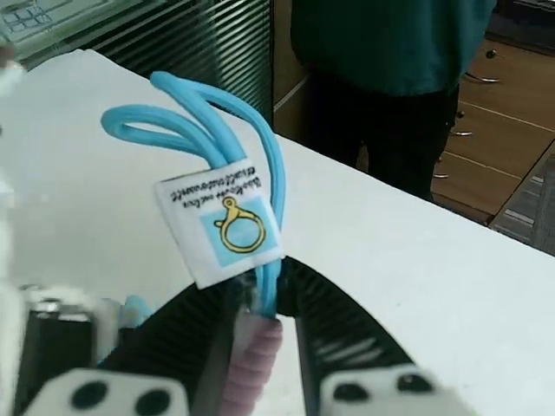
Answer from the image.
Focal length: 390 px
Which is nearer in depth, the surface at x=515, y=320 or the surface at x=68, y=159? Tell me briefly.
The surface at x=515, y=320, I think.
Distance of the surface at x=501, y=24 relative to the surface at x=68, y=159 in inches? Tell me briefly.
Roughly 45.4 inches in a straight line.
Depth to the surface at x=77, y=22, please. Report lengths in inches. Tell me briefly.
Maybe 26.7 inches.
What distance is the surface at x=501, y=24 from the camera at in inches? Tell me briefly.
Close to 43.0 inches.
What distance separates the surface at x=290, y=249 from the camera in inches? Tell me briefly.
It's about 16.9 inches away.
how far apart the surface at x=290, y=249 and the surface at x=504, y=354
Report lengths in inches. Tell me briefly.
9.0 inches
